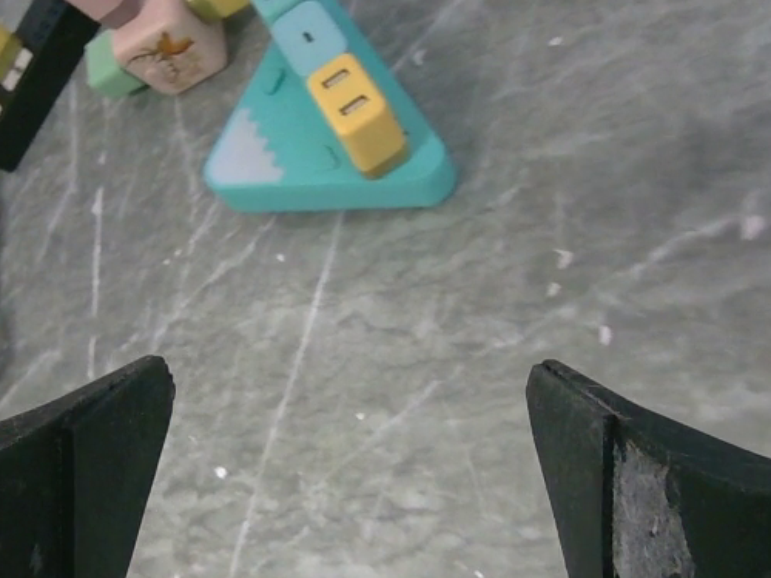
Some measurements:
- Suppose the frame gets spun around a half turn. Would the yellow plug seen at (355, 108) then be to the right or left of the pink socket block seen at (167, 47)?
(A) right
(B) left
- B
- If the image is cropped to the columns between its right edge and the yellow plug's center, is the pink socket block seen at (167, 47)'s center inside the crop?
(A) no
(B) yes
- A
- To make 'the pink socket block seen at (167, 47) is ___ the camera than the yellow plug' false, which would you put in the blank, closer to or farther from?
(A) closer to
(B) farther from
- A
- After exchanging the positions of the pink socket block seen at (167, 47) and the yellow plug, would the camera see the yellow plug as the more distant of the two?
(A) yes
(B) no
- A
